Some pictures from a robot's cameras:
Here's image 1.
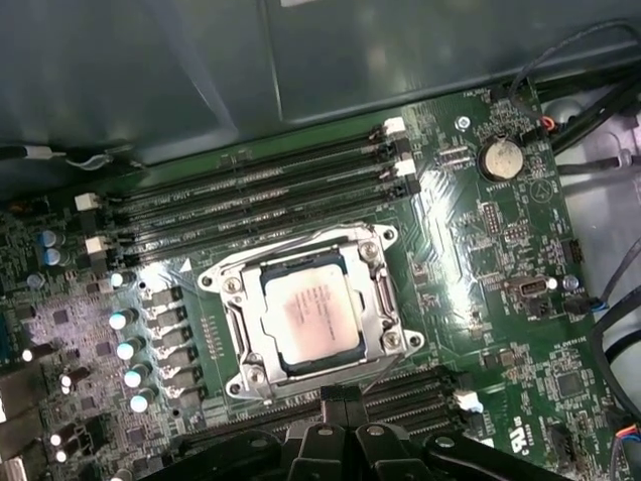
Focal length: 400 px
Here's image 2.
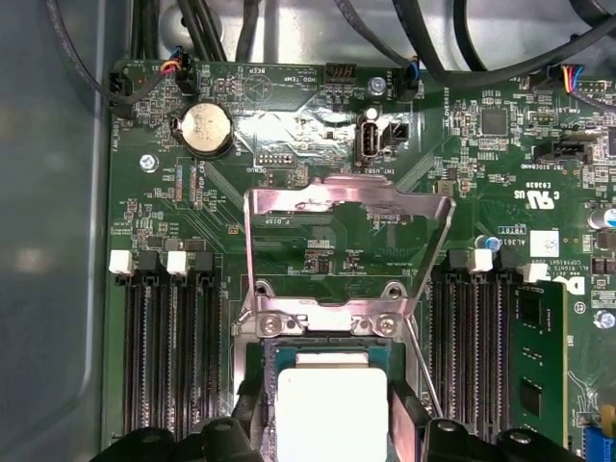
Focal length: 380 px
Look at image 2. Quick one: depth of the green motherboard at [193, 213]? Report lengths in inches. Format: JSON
{"answer_in": 6.2}
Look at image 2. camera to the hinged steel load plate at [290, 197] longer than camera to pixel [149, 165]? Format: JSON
{"answer": false}
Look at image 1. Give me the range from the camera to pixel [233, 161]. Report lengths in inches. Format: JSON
{"answer_in": 7.9}
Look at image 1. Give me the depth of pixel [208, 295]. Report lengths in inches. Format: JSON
{"answer_in": 7.9}
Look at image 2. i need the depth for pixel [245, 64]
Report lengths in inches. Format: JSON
{"answer_in": 6.3}
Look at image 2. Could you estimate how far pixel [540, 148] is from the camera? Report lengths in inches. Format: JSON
{"answer_in": 6.4}
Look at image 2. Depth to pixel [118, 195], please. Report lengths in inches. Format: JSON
{"answer_in": 6.1}
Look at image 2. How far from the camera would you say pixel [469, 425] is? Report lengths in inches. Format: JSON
{"answer_in": 6.2}
